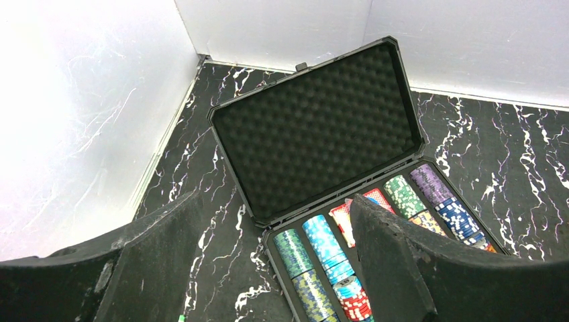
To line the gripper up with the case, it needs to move 69 millimeters to the right.
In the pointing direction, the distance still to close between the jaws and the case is 268 millimeters.
